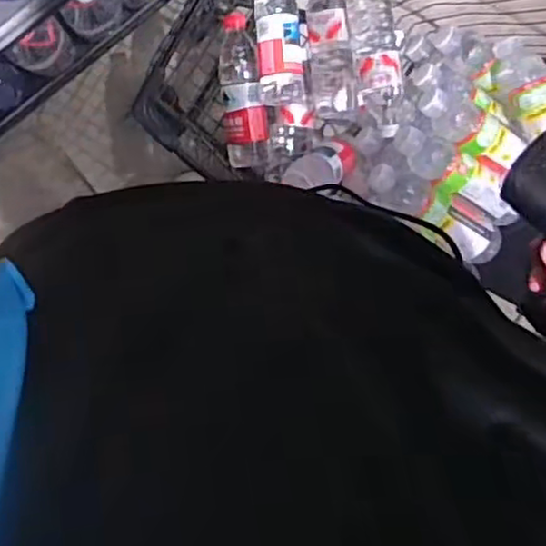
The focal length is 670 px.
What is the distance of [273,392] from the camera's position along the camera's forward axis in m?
0.456

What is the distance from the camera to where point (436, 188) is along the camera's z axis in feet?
3.201

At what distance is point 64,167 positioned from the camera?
4.688 ft

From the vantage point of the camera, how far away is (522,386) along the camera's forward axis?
0.355 meters

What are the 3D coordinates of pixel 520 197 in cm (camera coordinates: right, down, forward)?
(14.0, -4.5, 40.3)

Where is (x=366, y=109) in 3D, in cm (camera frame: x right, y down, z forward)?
(13.8, -24.5, 99.8)

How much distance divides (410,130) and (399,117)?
0.037 meters

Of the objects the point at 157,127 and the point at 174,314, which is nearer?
the point at 174,314

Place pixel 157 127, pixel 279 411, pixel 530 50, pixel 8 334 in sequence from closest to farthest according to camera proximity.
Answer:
pixel 8 334 → pixel 279 411 → pixel 157 127 → pixel 530 50

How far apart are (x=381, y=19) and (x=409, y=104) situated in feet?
0.429

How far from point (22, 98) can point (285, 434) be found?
978mm

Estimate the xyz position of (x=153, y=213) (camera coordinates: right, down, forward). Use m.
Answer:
(-0.084, -0.041, 0.463)

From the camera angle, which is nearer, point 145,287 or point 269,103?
point 145,287

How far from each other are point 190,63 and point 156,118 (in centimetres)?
33.4

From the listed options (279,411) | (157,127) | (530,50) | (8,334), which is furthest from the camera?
(530,50)

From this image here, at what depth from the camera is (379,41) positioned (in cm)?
96.8

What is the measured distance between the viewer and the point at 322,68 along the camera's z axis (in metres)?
0.988

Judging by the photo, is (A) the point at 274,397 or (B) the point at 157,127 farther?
(B) the point at 157,127

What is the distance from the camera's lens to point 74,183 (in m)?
1.441

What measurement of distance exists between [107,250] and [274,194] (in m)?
0.122

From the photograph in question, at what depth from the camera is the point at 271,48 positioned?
940mm

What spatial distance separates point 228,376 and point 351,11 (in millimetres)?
701

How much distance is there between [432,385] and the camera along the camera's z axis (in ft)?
1.098
